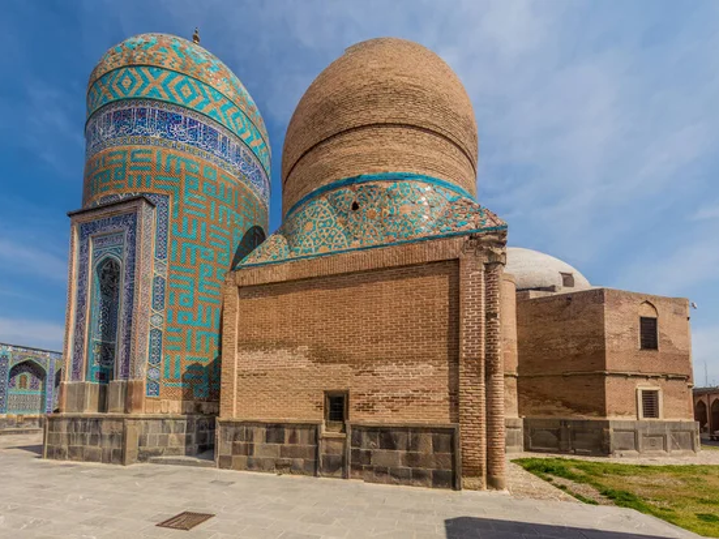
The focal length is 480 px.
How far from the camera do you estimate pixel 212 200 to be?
12445 millimetres

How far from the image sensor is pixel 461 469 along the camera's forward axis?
6904 millimetres

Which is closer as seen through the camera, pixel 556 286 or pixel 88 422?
pixel 88 422

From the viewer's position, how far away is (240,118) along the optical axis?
14057 millimetres

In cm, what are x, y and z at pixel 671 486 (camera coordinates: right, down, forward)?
(550, 382, 838)

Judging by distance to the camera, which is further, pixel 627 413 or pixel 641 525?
pixel 627 413

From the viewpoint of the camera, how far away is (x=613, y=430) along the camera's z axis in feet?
44.6

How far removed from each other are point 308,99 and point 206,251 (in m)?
4.49

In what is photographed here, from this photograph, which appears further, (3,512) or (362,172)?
(362,172)

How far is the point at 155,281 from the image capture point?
11141 mm

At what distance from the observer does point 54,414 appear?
10851mm

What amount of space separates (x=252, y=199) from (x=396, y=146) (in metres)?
5.70

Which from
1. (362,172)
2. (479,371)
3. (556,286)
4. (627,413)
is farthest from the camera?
(556,286)

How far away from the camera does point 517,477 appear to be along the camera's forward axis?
8.70 metres

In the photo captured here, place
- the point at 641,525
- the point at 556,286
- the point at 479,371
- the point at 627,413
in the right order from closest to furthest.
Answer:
the point at 641,525, the point at 479,371, the point at 627,413, the point at 556,286

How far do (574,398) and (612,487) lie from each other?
7094 mm

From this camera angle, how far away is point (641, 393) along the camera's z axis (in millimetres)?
14380

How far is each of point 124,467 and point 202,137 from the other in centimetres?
803

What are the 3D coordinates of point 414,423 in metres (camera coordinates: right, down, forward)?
(0.84, 2.35, 7.32)

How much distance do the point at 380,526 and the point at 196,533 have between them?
1900mm

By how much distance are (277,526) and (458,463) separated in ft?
9.59

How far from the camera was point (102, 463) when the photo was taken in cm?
987

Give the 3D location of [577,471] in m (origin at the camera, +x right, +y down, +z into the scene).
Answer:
(4.44, 4.11, 9.71)
